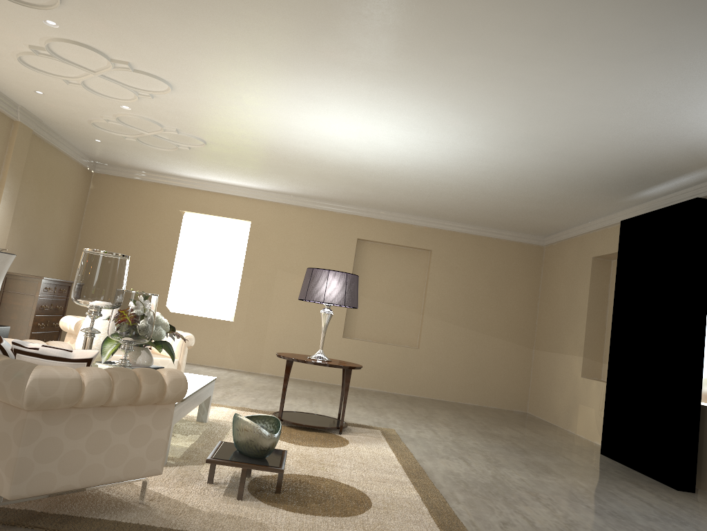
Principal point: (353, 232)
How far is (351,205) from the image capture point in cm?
825

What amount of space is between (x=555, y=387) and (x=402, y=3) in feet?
18.8

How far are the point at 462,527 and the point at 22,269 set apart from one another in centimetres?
571

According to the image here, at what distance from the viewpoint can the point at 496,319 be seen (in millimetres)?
8229

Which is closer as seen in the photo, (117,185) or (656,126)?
(656,126)

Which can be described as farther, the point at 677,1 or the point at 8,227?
the point at 8,227

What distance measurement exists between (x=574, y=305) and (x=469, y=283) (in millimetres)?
1519

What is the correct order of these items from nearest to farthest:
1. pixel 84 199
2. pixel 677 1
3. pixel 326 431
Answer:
pixel 677 1 < pixel 326 431 < pixel 84 199

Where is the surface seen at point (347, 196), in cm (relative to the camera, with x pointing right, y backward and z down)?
(-7, -769, -46)

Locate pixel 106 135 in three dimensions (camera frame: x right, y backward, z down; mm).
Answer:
(-2623, -6498, -1028)

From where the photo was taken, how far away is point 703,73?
10.5ft

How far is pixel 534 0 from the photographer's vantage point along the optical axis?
9.05ft

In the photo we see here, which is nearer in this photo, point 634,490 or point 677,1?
point 677,1

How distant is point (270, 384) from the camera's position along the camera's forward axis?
6962 millimetres

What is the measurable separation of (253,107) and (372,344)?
4192 millimetres

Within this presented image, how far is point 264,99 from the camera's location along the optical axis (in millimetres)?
4625

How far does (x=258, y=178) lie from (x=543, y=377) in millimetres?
4360

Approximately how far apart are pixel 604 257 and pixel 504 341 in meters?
1.99

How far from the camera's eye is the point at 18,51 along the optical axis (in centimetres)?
440

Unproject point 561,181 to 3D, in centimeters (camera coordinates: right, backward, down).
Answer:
(190, -558, -47)

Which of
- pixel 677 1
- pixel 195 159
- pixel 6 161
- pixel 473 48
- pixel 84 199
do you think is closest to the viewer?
pixel 677 1

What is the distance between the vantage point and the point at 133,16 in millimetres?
3555

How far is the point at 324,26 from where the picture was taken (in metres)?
3.31
